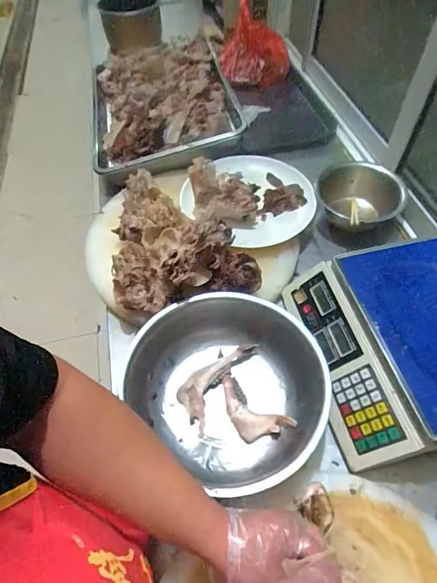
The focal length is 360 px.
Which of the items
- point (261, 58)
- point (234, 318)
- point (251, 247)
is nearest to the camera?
point (234, 318)

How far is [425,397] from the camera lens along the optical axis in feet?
1.631

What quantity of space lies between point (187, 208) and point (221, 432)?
1.503 ft

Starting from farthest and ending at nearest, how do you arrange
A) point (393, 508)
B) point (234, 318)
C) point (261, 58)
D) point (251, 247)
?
point (261, 58)
point (251, 247)
point (234, 318)
point (393, 508)

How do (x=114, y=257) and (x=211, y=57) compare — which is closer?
(x=114, y=257)

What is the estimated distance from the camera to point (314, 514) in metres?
0.443

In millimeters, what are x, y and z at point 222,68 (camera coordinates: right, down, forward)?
(11, -710, 1162)

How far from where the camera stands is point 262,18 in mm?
1299

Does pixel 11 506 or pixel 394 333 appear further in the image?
pixel 394 333

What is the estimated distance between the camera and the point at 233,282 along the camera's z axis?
619mm

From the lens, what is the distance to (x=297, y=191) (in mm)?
809

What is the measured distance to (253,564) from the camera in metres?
0.346

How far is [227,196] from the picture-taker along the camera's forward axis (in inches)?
29.29

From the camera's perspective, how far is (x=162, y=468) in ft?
1.175

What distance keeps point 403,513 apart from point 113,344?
530 mm

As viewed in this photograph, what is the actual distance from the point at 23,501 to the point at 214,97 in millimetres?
963

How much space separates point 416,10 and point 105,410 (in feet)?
4.842

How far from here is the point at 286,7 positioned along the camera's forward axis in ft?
3.965

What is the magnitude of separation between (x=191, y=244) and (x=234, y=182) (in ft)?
0.652

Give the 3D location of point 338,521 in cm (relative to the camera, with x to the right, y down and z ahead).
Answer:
(15.9, 30.8, 48.1)

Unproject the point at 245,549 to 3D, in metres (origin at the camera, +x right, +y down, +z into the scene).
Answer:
(0.026, 0.251, 0.349)

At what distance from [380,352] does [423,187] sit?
1.756 ft

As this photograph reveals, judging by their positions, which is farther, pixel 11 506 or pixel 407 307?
pixel 407 307
